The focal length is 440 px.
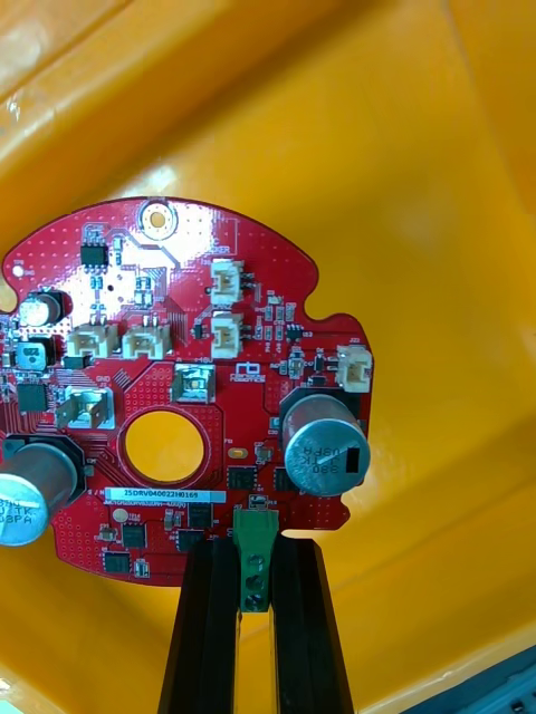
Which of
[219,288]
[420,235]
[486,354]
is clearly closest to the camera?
[219,288]

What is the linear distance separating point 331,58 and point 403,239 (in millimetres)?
83

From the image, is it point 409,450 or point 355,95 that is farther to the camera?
point 409,450

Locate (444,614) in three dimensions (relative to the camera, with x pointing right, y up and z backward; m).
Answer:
(0.106, -0.151, -0.244)

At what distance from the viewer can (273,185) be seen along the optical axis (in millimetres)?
193

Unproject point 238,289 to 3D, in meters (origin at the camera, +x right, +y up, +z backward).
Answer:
(-0.004, 0.012, -0.092)

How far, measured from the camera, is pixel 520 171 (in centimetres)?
19.4

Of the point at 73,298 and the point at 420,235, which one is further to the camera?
the point at 420,235

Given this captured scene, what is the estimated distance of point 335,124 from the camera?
0.19 m

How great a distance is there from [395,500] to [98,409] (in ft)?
0.69

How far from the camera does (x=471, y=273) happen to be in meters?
0.21

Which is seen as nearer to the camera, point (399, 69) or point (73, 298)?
point (73, 298)

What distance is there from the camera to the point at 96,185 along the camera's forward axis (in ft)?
0.60

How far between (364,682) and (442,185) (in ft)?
0.87

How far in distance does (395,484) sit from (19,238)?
0.23 metres

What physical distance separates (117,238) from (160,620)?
0.27 meters

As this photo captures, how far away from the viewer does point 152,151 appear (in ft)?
0.60

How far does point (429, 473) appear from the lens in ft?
0.82

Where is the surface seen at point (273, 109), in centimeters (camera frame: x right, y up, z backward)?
(0.7, 9.9, -18.3)

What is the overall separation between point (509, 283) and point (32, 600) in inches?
11.35

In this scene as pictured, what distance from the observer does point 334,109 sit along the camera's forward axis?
0.606ft

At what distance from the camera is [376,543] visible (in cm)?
26.3

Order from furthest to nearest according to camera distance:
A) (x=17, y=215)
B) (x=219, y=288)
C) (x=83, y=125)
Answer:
(x=17, y=215) > (x=83, y=125) > (x=219, y=288)
